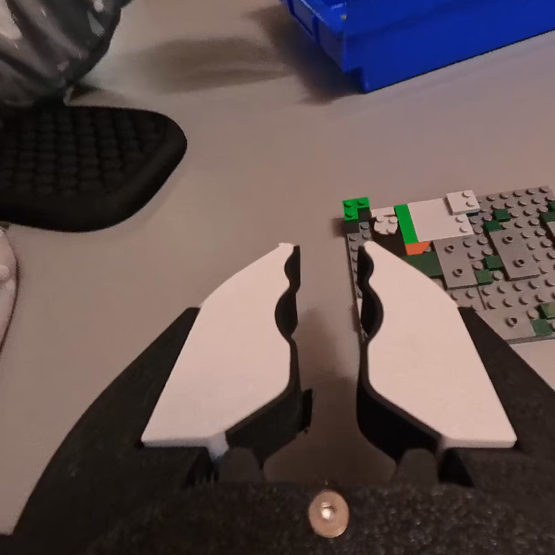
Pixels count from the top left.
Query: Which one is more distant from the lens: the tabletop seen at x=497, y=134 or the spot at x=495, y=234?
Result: The tabletop seen at x=497, y=134
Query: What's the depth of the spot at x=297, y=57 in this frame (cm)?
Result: 35.4 centimetres
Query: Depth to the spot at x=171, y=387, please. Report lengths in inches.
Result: 3.0 inches
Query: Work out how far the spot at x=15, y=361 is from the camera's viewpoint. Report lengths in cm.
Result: 22.2 centimetres
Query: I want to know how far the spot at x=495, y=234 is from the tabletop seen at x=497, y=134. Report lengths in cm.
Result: 10.1 centimetres
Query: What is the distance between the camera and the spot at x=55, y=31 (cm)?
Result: 31.2 centimetres
